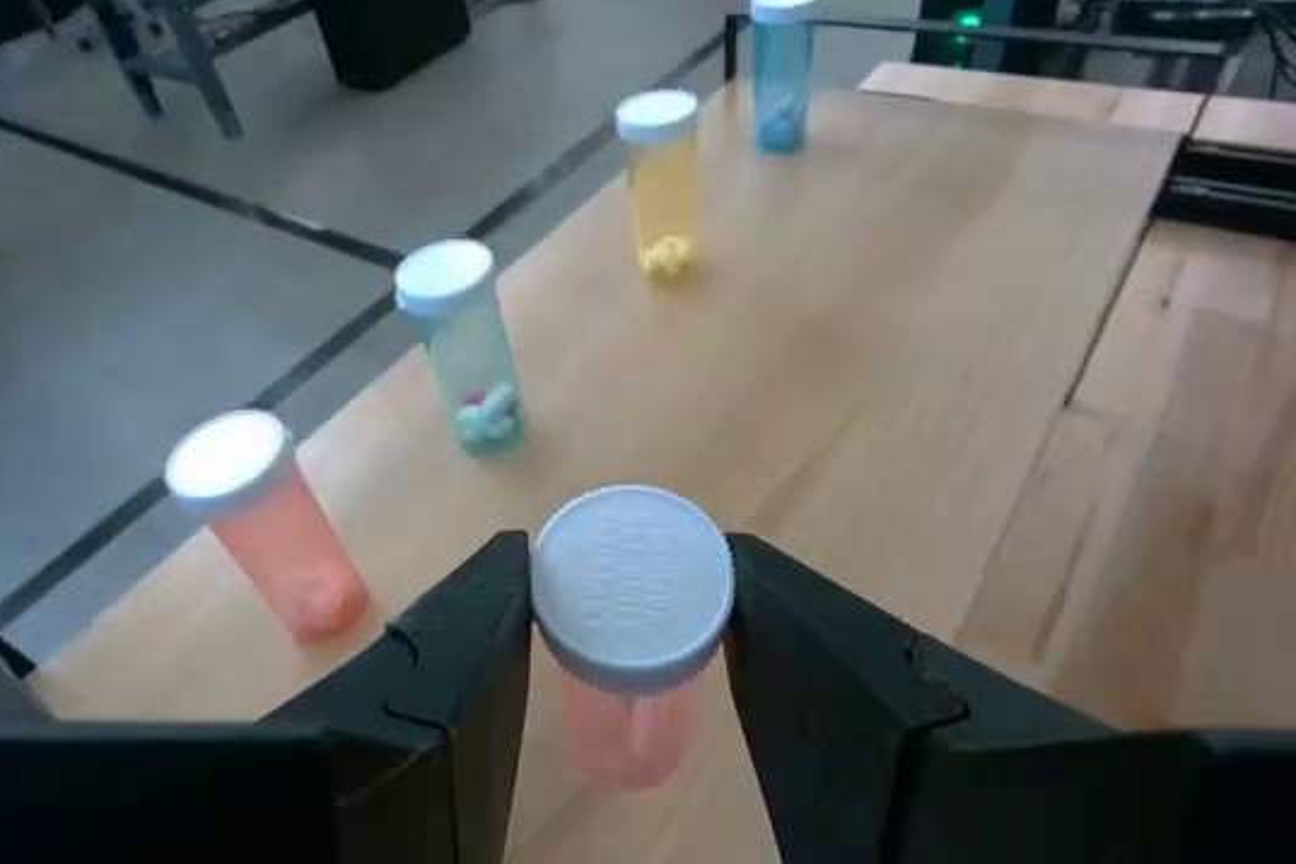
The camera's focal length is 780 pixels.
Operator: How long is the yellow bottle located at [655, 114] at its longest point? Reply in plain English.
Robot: The estimate for the length of the yellow bottle located at [655, 114] is 2.5 inches.
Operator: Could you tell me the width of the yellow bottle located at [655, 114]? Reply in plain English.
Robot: A grasp on the yellow bottle located at [655, 114] requires a jaw opening of about 0.9 inches.
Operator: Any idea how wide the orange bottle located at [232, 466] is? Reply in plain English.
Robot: Edge to edge, the orange bottle located at [232, 466] spans 0.9 inches.
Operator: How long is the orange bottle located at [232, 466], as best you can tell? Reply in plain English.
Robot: Lengthwise, the orange bottle located at [232, 466] comes in at around 2.4 inches.
